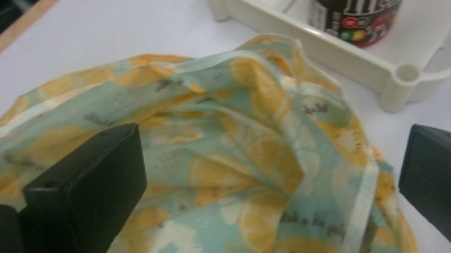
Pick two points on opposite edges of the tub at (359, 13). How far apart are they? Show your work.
Actual size ≈ 5.8 cm
Edges: (310, 17), (394, 17)
Size in the image = 394 - 310 = 84 px
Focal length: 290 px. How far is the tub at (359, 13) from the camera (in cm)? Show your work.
Depth = focal length · actual size / size in the image = 290 · 5.8 / 84 = 20.0 cm
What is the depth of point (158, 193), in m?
0.195
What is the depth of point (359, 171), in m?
0.146
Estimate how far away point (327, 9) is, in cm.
19.2
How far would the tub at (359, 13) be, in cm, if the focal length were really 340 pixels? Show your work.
Depth = focal length · actual size / size in the image = 340 · 5.8 / 84 = 23.5 cm
